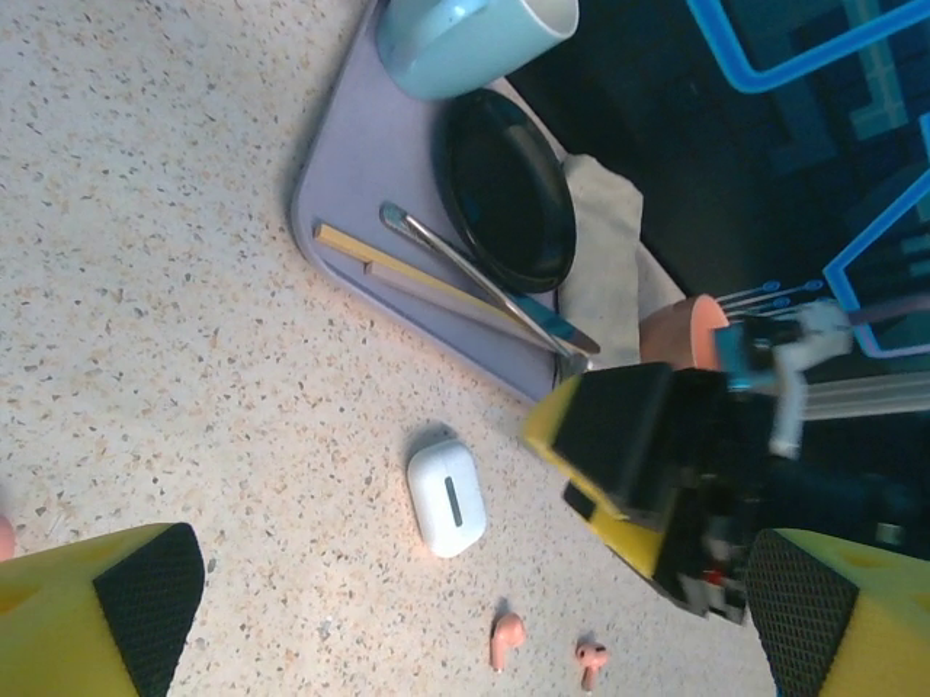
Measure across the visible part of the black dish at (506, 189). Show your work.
True size ≈ 14.5 cm
Edges: (455, 99), (556, 286)
Apparent size = √((556 - 455)² + (286 - 99)²) = 213 px
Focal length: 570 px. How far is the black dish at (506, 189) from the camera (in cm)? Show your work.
Distance = focal length · true size / apparent size = 570 · 14.5 / 213 = 38.8 cm
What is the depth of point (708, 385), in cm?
21.6
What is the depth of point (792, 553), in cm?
8.0
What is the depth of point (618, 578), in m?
0.446
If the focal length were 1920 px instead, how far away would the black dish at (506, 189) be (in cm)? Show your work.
Distance = focal length · true size / apparent size = 1920 · 14.5 / 213 = 130.7 cm
